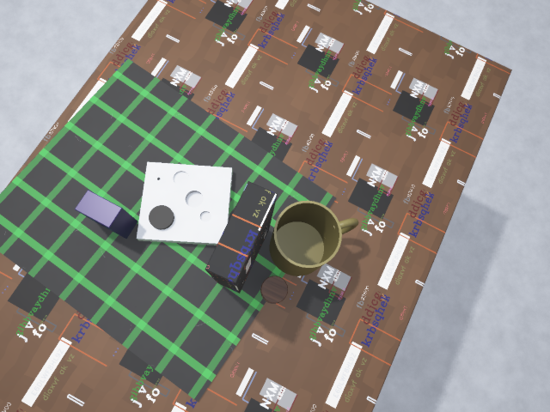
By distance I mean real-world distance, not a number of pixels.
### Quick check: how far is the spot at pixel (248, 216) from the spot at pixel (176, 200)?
Approximately 20.7 centimetres

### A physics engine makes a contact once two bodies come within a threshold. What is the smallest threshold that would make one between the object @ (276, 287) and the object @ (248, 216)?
Approximately 2.3 centimetres

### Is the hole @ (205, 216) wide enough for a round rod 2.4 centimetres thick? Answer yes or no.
No

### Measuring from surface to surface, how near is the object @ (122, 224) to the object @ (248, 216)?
Approximately 14.3 centimetres

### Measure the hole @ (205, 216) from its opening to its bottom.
Approximately 0.5 centimetres

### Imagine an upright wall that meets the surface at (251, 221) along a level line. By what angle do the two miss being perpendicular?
Approximately 0 degrees

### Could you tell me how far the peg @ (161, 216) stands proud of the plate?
Approximately 0.7 centimetres

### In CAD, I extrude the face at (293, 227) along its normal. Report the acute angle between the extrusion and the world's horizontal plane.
Approximately 89 degrees

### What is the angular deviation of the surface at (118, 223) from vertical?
Approximately 1 degree

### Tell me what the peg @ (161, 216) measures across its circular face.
Approximately 3.4 centimetres

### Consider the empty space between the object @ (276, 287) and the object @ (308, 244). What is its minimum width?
Approximately 1.1 centimetres

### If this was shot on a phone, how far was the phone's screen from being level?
Approximately 15 degrees

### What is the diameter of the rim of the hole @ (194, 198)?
Approximately 2.5 centimetres

